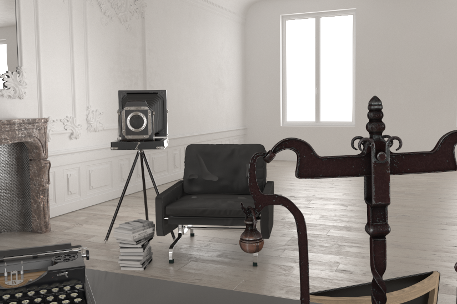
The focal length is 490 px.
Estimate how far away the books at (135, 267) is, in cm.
420.3
